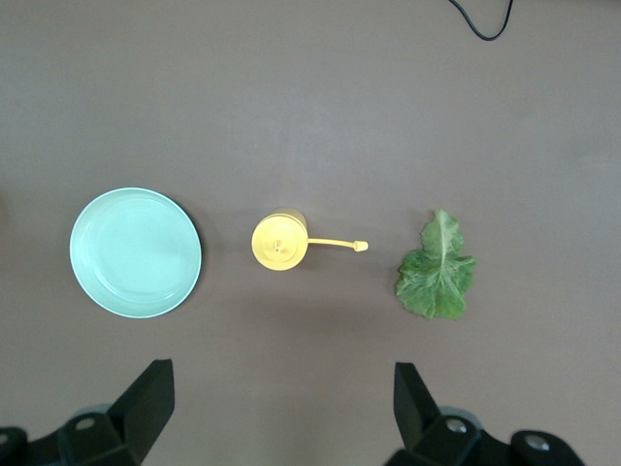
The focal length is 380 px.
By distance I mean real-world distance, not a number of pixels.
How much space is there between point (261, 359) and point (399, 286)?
0.250m

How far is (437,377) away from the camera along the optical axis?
60.8 centimetres

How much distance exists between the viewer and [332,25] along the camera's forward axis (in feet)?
1.780

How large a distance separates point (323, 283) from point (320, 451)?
0.290 metres

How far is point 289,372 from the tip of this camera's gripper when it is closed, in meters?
0.475

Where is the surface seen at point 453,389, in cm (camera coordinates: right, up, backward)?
(23.0, -25.4, -61.0)

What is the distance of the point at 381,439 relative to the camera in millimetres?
622

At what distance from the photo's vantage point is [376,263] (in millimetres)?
586

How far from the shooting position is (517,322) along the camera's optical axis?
0.595m

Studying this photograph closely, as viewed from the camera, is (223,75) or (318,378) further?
(318,378)

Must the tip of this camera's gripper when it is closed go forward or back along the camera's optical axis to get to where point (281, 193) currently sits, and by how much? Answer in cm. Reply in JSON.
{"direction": "forward", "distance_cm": 40.9}

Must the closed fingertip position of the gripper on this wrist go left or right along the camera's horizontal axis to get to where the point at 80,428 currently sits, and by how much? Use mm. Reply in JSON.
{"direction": "left", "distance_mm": 54}

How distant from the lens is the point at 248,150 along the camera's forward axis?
565 millimetres

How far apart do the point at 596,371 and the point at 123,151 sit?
0.826 m

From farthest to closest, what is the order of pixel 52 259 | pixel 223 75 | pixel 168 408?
1. pixel 52 259
2. pixel 223 75
3. pixel 168 408

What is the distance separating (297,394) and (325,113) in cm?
44.8

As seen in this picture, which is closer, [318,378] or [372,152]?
[372,152]

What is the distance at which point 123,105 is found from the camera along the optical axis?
55.9 centimetres

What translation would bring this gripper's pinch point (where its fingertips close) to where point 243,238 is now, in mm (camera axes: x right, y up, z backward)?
(-97, 54, -418)

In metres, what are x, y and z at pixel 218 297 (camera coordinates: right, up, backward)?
(-0.149, -0.099, -0.594)

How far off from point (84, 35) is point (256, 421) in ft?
2.147

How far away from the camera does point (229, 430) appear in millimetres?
623

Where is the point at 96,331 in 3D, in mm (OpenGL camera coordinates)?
(-350, -157, -603)

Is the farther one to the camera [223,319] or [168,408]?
[223,319]

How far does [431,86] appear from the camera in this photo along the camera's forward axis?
0.552 meters

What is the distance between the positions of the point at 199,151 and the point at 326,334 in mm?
345

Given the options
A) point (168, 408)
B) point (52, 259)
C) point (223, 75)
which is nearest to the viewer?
point (168, 408)
